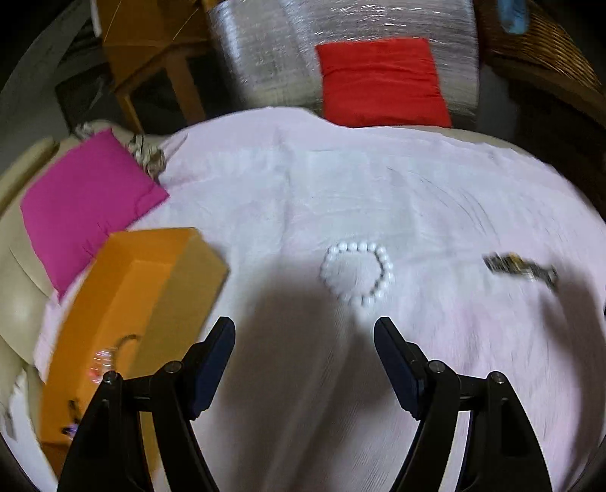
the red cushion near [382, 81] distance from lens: 52.2 cm
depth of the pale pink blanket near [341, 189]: 29.4 cm
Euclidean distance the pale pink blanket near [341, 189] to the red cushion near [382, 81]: 54.0 cm
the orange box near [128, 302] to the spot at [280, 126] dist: 45.4 cm
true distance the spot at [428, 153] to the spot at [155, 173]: 64.5 cm
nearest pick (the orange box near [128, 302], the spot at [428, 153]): the orange box near [128, 302]
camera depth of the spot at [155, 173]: 51.0 cm
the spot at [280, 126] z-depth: 46.0 cm
